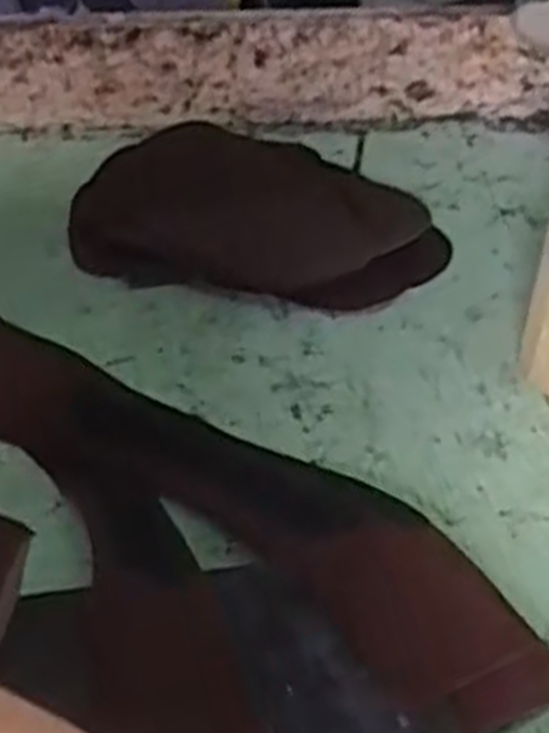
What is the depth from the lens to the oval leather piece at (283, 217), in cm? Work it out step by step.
Edges: (72, 197), (452, 246)
Real span parallel to the image plane ~ 21.7 cm
Apparent span = sqrt((452 - 72)**2 + (246 - 197)**2) = 383 px
Focal length ~ 1070 px
Distance from the camera = focal length * real span / apparent span = 1070 * 21.7 / 383 = 60.6 cm
